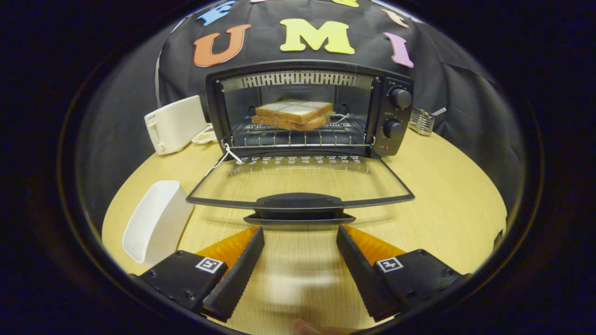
Query: camera to the small plate at (205, 137) distance pls
(Unit: millimetres) No need to be exact. Say it as you would aloud.
Result: Three hundred seventy-two millimetres
Query: So how far away from us is the toaster oven at (309, 110) in this picture in millimetres? No need to be exact. Say it as you would aloud.
Result: Two hundred two millimetres
Query: Which of these is closer to the viewer: the surface at (320, 261) or the surface at (220, 226)?
Result: The surface at (320, 261)
Query: How far off is the surface at (277, 60) from the toaster oven at (309, 110) in millimetres? No need to be exact. Say it as you would aloud.
Result: Ninety-eight millimetres
Query: For this image, is the surface at (277, 60) less than 100 millimetres away from the camera?
Result: Nope
